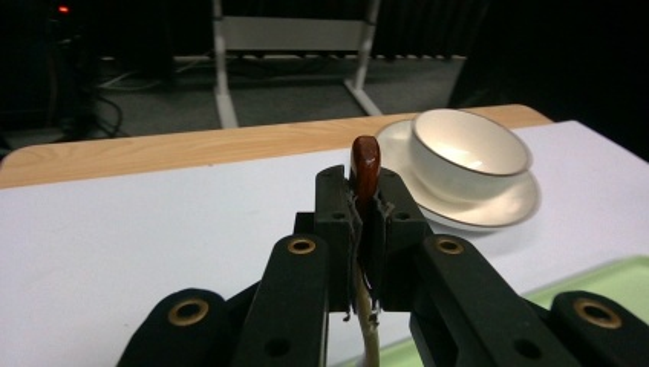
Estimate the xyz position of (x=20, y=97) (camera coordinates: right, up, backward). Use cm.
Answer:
(-100.3, 28.7, -108.9)

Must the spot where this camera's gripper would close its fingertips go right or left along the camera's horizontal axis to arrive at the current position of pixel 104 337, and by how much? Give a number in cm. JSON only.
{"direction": "left", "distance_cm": 15.1}

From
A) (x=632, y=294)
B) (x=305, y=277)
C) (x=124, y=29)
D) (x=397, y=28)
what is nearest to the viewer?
(x=305, y=277)

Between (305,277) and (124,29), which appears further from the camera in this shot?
(124,29)

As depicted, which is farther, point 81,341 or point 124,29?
point 124,29

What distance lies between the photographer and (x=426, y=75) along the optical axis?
2.33 metres

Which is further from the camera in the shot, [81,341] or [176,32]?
[176,32]

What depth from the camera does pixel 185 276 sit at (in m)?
0.25

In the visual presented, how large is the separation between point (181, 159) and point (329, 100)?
1.55m

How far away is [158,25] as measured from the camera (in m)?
1.34

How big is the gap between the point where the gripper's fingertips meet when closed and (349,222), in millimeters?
34

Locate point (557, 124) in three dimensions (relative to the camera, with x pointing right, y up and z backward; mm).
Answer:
(390, 99, -551)

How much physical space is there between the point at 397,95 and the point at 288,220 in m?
1.86

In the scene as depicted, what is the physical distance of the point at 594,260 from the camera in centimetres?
32.6

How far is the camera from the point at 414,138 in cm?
31.9

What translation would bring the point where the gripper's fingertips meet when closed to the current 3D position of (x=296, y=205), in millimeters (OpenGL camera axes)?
(-37, -14, -212)

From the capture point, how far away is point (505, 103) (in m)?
1.37

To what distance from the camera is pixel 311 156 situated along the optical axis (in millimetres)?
388

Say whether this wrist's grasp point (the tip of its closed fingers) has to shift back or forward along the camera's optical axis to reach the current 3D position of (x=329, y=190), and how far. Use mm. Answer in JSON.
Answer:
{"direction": "back", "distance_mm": 19}

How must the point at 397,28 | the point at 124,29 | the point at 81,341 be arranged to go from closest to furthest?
the point at 81,341 < the point at 124,29 < the point at 397,28

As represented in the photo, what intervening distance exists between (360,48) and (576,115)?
3.565 ft

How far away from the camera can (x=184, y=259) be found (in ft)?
0.86

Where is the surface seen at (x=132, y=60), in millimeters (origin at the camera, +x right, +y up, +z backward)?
(-940, 605, -1612)

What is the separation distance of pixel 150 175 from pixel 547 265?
39.3cm

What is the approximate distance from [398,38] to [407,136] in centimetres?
221.2

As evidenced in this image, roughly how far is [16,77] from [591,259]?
4.928 feet

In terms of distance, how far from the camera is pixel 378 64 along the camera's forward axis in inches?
92.48
